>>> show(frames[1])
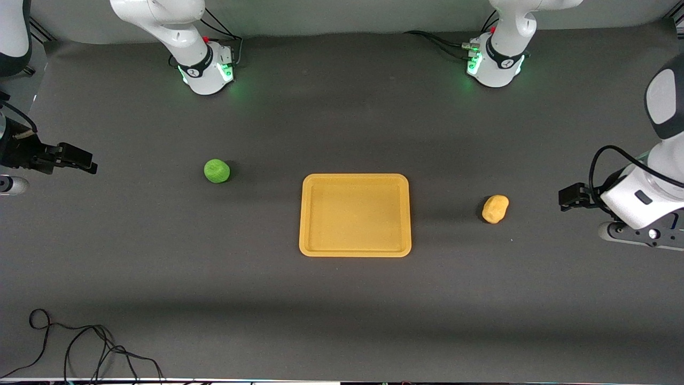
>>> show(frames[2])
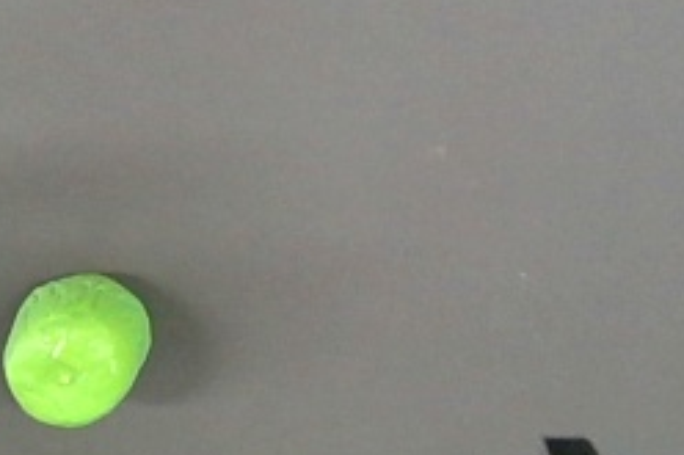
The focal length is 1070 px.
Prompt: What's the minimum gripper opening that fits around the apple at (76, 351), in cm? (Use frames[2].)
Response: 7.1

